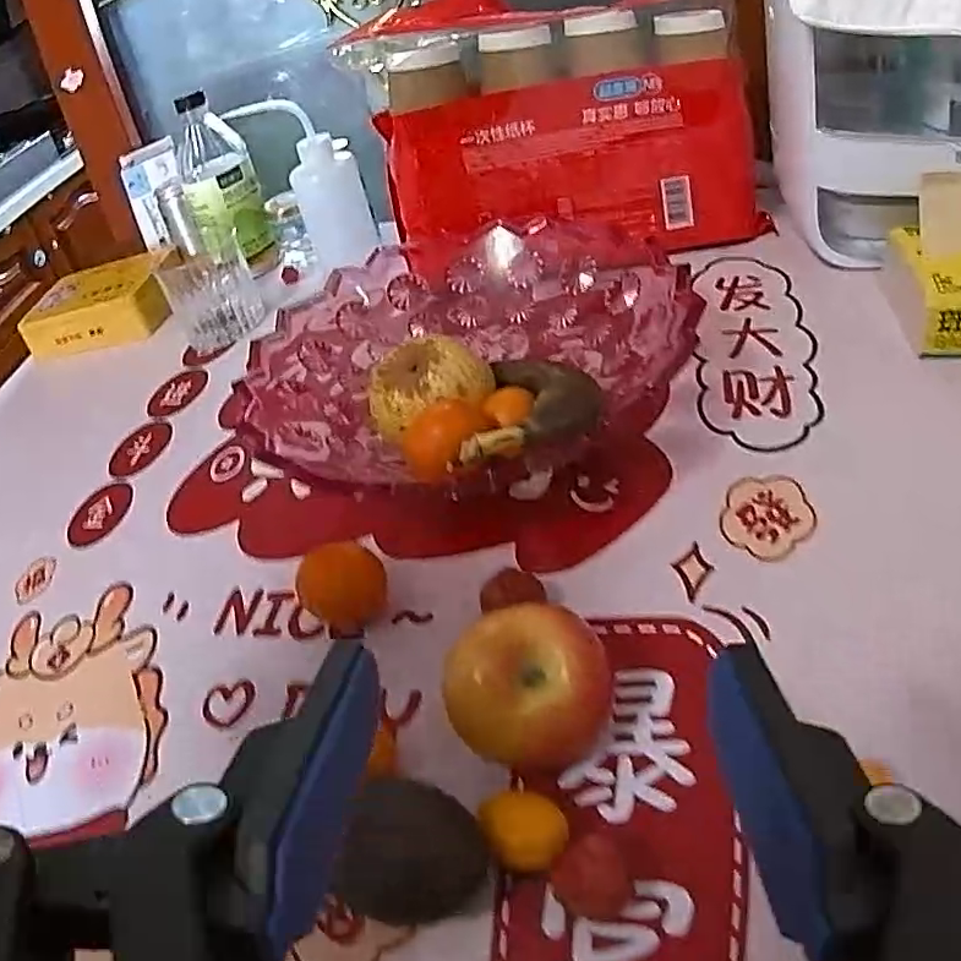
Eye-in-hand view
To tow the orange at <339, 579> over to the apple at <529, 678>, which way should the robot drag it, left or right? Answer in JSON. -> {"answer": "right"}
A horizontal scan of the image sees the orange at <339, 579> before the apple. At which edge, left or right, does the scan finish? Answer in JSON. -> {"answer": "right"}
